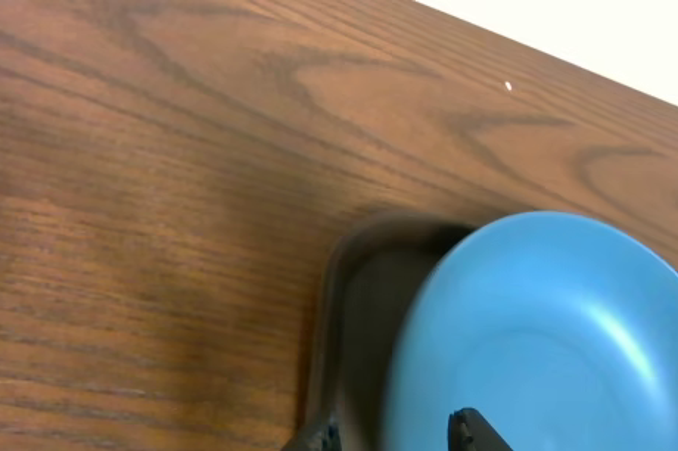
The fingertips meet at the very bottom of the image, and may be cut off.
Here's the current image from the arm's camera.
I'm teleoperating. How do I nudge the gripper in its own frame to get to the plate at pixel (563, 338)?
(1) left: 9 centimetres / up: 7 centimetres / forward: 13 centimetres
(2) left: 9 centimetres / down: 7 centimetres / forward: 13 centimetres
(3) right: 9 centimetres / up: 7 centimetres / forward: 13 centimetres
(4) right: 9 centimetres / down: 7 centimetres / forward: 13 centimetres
4
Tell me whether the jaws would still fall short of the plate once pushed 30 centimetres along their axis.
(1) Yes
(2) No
2
